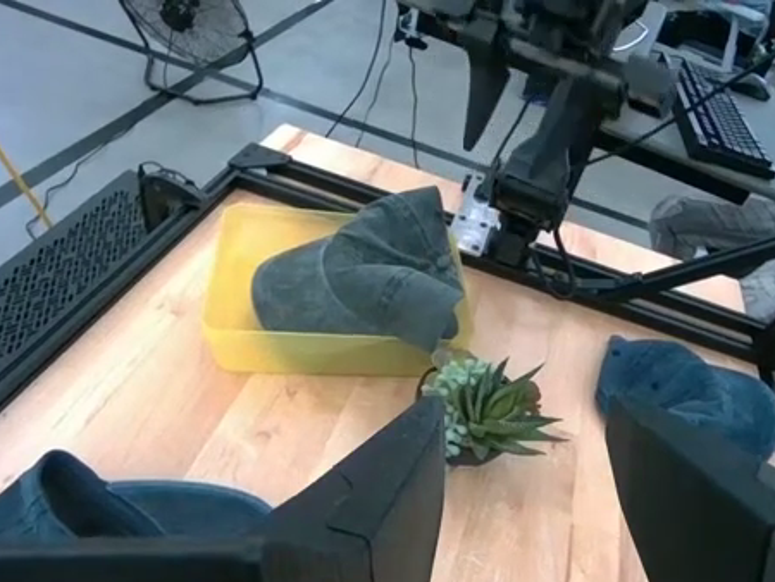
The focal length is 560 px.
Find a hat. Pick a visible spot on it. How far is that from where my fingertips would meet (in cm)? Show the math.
Where the fingertips would meet: at (519, 413), depth: about 11.0 cm
Hat: at (365, 283), depth: about 51.1 cm
Ahead = object depth - fingertip depth = 51.1 - 11.0 = 40.1 cm
Right of the fingertips: about -10.3 cm
Down from the fingertips: about -4.9 cm
Straight-line distance = sqrt(ahead^2 + right^2 + down^2) = sqrt(40.1^2 + (-10.3)^2 + (-4.9)^2) = 41.7 cm
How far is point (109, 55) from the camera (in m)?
2.51
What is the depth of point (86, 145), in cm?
204.7
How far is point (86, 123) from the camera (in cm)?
213.6
